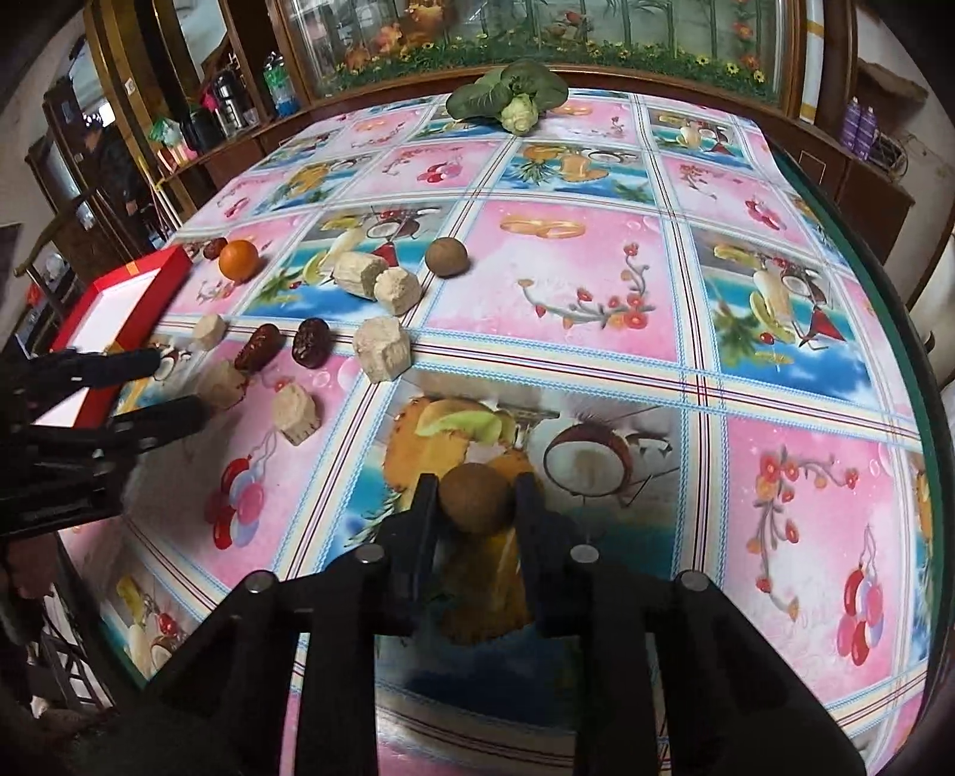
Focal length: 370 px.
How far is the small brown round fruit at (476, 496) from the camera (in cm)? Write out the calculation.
True size ~ 2.3 cm
Opposite edges: (476, 463), (476, 535)
Size in pixels = 535 - 463 = 72 px
Depth = focal length * true size / size in pixels = 370 * 2.3 / 72 = 11.8 cm
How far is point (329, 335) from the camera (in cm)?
18.9
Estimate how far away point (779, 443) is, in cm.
11.9
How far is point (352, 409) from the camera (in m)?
0.160
